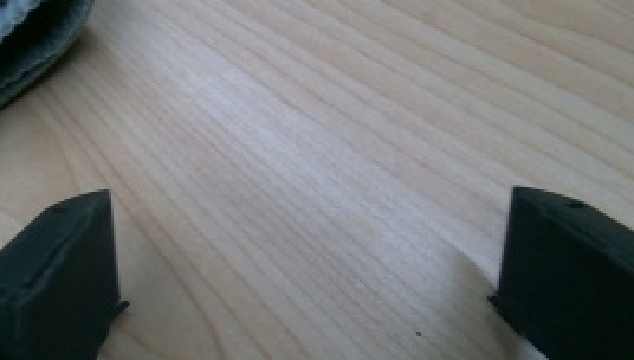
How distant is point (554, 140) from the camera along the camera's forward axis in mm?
130

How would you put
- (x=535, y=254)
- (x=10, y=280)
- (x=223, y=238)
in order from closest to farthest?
(x=10, y=280), (x=535, y=254), (x=223, y=238)

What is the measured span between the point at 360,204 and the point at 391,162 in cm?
1.4

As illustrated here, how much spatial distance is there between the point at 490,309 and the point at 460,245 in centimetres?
1.4

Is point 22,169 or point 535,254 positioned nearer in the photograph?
point 535,254

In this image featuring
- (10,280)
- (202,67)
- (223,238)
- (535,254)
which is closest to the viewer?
(10,280)

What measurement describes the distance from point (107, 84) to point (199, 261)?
0.06 meters

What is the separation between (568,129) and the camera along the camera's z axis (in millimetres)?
132

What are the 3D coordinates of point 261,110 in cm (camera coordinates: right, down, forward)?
(-1.4, -1.7, 12.7)

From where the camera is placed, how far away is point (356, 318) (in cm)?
10.5

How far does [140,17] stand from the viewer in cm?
13.8

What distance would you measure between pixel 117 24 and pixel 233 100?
0.04 metres

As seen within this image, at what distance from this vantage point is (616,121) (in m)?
0.13

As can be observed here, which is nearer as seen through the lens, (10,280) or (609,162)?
(10,280)

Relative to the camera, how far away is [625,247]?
0.233ft

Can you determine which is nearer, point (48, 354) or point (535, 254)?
point (48, 354)

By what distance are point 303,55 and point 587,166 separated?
7.4 cm

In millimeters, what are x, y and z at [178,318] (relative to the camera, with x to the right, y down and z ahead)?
(-28, 28, 101)

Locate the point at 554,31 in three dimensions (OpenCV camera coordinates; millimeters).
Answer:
(65, -41, 148)

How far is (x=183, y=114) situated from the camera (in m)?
0.12

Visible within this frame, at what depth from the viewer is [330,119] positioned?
127mm

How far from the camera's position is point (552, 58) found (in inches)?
5.63
